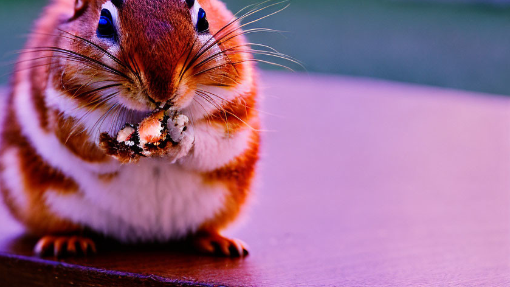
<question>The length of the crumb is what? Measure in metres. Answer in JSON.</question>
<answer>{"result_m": 0.024}</answer>
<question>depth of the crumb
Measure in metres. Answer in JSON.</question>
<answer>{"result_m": 0.290}</answer>
